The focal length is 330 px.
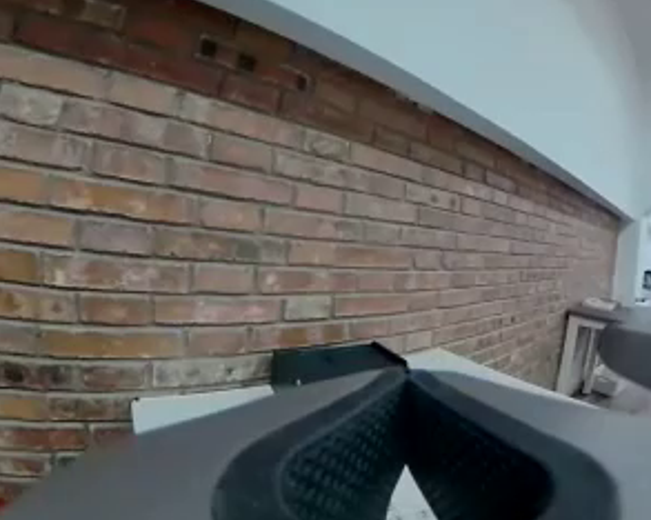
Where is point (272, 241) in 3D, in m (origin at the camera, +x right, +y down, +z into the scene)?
(-0.105, -0.036, 0.674)

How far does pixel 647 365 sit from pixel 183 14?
2.423 ft

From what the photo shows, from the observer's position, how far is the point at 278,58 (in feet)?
2.00

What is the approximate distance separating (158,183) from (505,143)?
97.5 cm

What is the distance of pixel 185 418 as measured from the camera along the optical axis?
1.826ft

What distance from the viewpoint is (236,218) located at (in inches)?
24.79

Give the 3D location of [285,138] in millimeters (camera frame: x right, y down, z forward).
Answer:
(-86, -239, 652)

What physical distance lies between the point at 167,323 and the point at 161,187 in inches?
9.12

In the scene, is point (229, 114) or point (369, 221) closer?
point (229, 114)

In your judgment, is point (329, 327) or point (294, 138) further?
point (329, 327)

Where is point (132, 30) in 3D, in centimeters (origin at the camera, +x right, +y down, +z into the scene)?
(-34.8, -36.6, 47.2)

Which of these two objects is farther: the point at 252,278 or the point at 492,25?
the point at 492,25

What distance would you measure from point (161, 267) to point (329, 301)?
353mm

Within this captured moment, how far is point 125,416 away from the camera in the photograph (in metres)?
0.57

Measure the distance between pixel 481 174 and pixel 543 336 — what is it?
39.56 inches

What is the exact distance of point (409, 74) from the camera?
620 mm

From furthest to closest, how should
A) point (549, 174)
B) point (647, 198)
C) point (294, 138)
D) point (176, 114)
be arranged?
point (647, 198) → point (549, 174) → point (294, 138) → point (176, 114)

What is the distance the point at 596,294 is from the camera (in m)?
2.00

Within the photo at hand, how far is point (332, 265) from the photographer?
0.75 meters

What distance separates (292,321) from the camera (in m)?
0.72

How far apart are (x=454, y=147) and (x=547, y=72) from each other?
1.858ft

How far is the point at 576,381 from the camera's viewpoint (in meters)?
1.91

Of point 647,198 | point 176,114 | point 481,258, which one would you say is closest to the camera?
point 176,114
